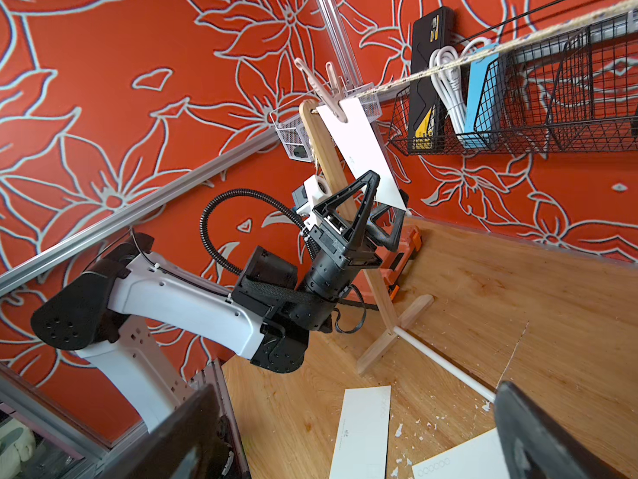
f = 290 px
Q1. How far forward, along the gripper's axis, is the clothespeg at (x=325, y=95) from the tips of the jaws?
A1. 288mm

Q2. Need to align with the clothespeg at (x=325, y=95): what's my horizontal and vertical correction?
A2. Left 39mm, up 71mm

